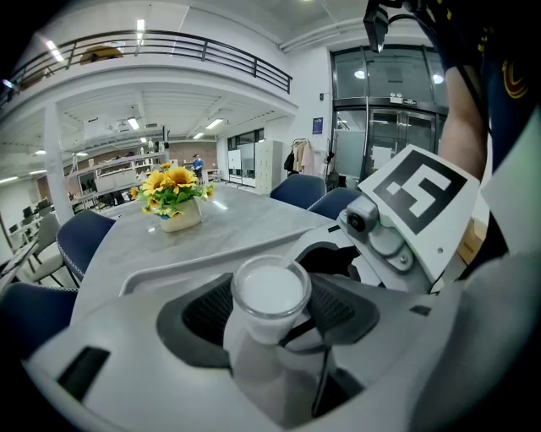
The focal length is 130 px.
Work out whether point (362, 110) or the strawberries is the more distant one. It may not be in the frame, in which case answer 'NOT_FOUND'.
NOT_FOUND

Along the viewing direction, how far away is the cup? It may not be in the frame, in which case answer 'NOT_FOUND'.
0.083 metres

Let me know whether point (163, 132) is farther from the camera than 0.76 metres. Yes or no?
Yes

